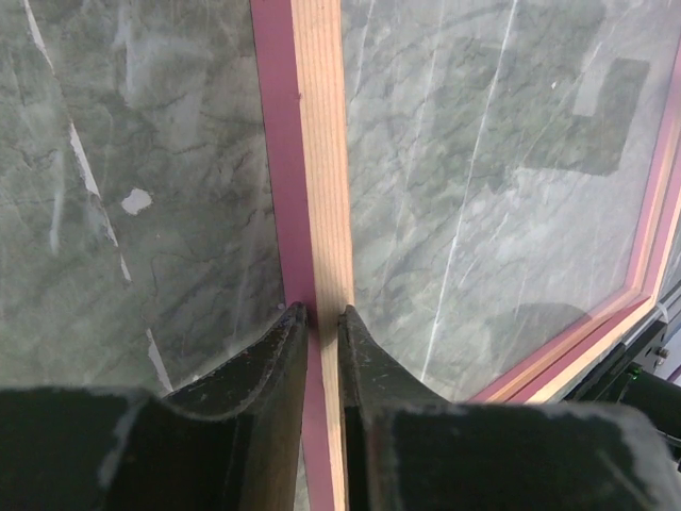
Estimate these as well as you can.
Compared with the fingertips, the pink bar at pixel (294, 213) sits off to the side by 0.008 meters to the left.
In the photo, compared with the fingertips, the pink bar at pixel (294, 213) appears higher.
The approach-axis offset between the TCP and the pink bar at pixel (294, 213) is 0.017 meters.
